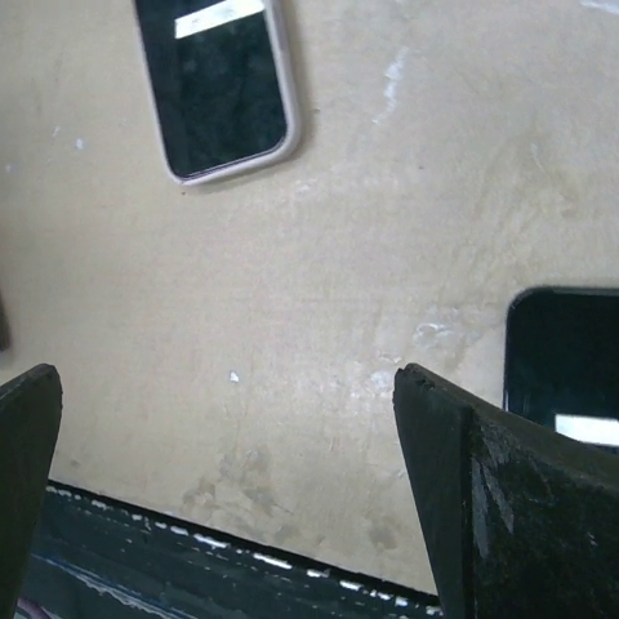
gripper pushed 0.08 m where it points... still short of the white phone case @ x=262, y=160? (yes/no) Yes.
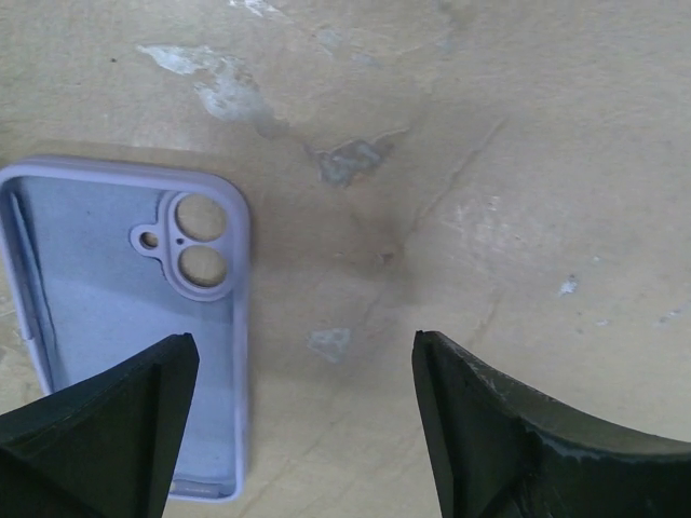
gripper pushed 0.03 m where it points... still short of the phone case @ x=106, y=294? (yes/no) No.
